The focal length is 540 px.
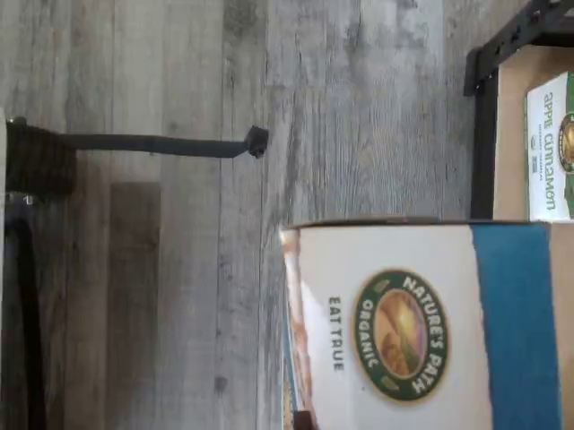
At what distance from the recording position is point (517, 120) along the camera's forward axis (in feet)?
1.724

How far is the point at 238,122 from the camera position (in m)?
0.606

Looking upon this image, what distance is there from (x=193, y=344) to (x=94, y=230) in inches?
6.55

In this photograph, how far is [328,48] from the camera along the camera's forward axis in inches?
23.96

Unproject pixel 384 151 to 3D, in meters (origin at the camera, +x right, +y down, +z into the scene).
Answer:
(0.100, -0.082, 0.605)

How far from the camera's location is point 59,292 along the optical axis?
598mm

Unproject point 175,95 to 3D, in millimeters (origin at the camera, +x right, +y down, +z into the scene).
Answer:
(-134, -145, 607)

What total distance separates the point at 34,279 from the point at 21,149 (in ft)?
0.656

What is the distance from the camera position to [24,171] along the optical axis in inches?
18.23

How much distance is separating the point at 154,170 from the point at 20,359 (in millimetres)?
250

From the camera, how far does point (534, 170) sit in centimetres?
50.5

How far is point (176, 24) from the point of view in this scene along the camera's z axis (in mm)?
610

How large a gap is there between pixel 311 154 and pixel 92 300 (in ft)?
0.953

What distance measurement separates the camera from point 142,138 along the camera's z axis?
60.5 cm

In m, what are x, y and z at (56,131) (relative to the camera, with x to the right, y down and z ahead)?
(-0.264, -0.104, 0.605)

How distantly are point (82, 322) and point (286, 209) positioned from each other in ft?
0.841

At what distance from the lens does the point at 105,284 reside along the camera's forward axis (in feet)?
1.962

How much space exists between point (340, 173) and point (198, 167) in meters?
0.159
